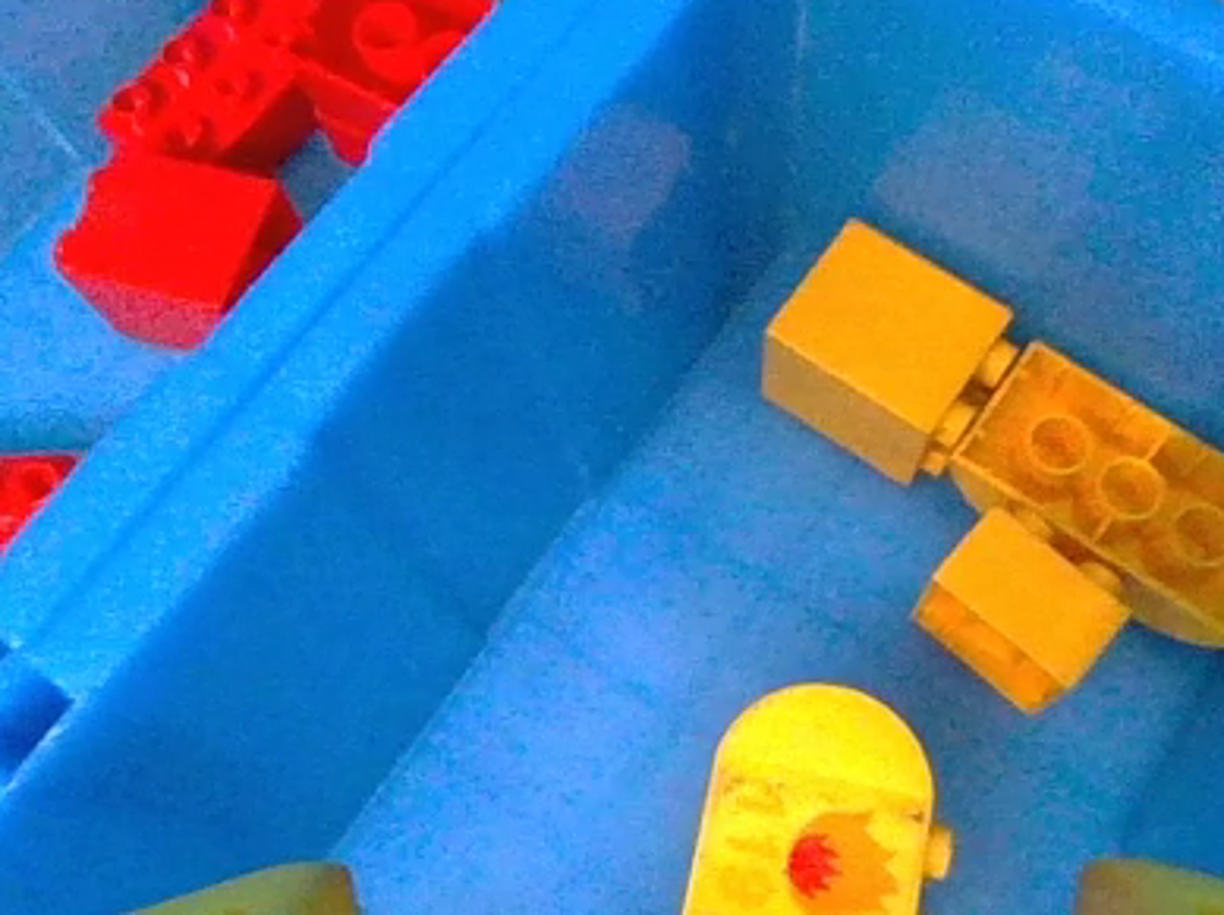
1. Using pixel coordinates with the origin at the top-left corner, does the yellow brick seen at x=876, y=347 have a larger x value than the red lego seen at x=171, y=243?
Options: no | yes
yes
2. To approach the red lego seen at x=171, y=243 from the side away from the yellow brick seen at x=876, y=347, do I come in from the left or right, in the camera view?
Options: left | right
left
